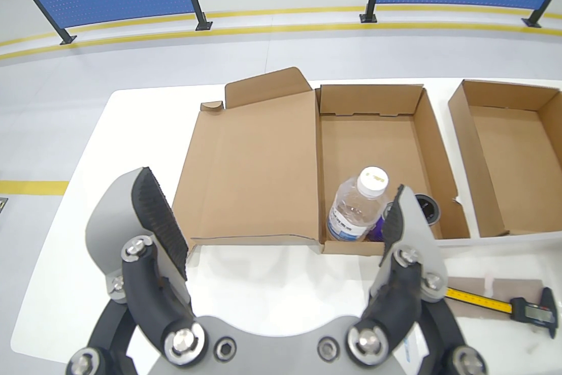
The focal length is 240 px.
Input: If the camera panned right, would the white cap at pixel (373, 180)'s distance from the centre of the view grow?
Output: no
Input: Would the white cap at pixel (373, 180) survive a crop that discards the right half of the image?
Output: no
